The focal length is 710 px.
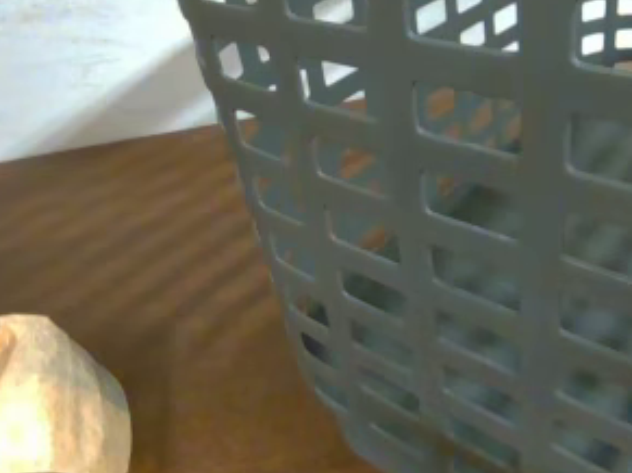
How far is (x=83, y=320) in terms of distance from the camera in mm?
412

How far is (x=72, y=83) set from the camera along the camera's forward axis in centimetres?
58.8

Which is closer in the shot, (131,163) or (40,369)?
(40,369)

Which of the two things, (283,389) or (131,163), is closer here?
(283,389)

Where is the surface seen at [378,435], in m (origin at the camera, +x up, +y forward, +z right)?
(-0.078, 0.279, 0.025)

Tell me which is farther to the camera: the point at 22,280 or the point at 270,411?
the point at 22,280

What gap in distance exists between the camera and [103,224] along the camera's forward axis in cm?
50.2

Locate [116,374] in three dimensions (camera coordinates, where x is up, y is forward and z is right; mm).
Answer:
(-72, 370, -104)

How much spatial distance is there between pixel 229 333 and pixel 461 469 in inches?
6.70

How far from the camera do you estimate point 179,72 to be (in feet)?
1.966

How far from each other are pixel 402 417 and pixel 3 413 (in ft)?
0.501

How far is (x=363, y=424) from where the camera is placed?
11.09 inches

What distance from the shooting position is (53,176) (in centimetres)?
57.6

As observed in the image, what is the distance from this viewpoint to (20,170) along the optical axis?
1.954 feet

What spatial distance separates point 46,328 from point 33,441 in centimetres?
5.7

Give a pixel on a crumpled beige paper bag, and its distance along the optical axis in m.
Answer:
(14, 439), 0.266 m

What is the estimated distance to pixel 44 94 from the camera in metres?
0.589

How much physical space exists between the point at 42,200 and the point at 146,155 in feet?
0.308
